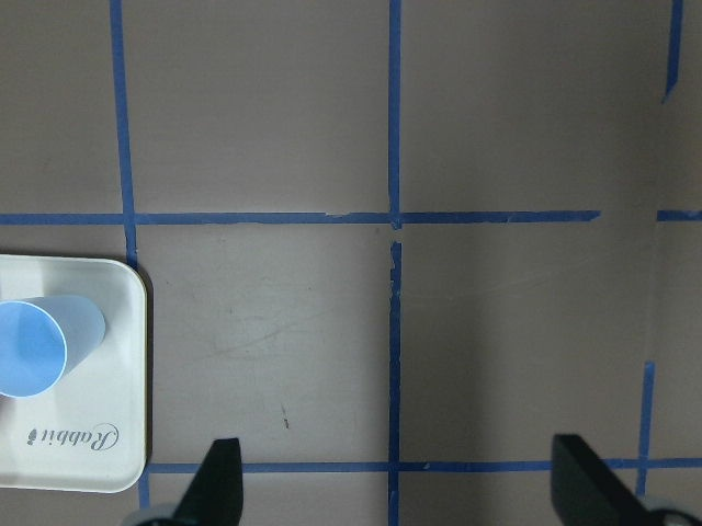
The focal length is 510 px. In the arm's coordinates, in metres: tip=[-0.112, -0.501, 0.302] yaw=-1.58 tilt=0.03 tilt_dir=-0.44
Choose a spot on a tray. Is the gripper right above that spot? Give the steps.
Tray: at (122, 439)
Where the gripper would land: (365, 299)
Error right in the picture ≈ -0.234 m
Error up in the picture ≈ -0.129 m
Picture right, in the arm's axes = (cos(yaw), sin(yaw)) = (cos(-1.58), sin(-1.58)) = (-0.009, -1.000)
Picture up, in the arm's axes = (-sin(yaw), cos(yaw)) = (1.000, -0.009)
Move = error right · picture right + error up · picture up = -0.234 · (-0.009, -1.000) + (-0.129) · (1.000, -0.009) = (-0.127, 0.235) m
Target = tip + move = (-0.112, -0.501) + (-0.127, 0.235) = (-0.239, -0.266) m
Distance to move = √((-0.127)² + 0.235²) = 0.267 m
Lined up (within 0.02 m)? 0.267 ≥ 0.02, so no
